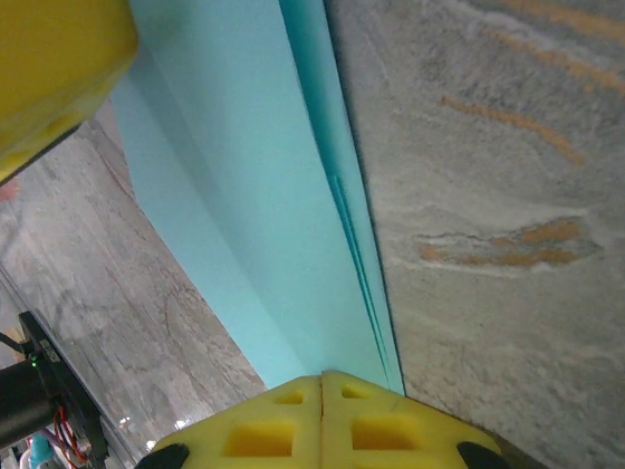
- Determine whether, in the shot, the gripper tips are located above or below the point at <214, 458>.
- above
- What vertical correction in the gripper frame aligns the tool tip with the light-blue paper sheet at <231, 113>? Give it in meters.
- up: 0.055 meters
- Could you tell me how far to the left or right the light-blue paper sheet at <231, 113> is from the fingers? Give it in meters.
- left: 0.020 meters
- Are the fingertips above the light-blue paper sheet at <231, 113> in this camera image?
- no
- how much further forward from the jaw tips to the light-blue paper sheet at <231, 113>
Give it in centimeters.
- 2.7 centimeters
